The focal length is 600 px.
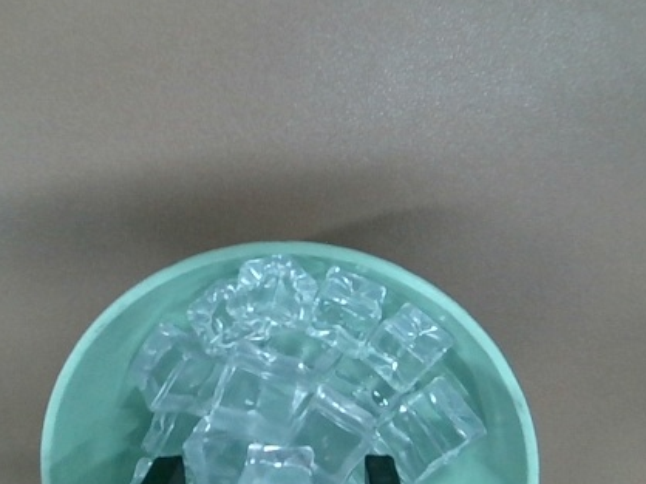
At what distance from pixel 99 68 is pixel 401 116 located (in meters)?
0.103

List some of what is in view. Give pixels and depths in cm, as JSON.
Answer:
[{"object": "bowl", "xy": [79, 415], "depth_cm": 17.8}]

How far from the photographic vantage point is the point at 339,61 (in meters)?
0.201

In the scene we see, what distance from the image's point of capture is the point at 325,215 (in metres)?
0.209

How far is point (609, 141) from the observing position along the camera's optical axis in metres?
0.203

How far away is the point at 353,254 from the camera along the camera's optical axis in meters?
0.167

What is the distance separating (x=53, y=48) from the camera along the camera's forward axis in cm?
20.3

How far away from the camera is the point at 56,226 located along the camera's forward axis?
0.697ft

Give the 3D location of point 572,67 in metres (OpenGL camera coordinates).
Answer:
(0.082, 0.057, -0.200)

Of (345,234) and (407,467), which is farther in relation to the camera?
(345,234)

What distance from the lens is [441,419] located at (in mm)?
188

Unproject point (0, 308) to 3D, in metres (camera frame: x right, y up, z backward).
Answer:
(-0.119, -0.025, -0.218)

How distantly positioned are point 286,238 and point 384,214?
35mm

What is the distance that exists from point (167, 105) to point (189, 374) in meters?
0.091

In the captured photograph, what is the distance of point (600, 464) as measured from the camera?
0.221 m

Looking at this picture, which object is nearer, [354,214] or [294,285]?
[294,285]

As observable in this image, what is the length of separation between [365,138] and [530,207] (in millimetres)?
62
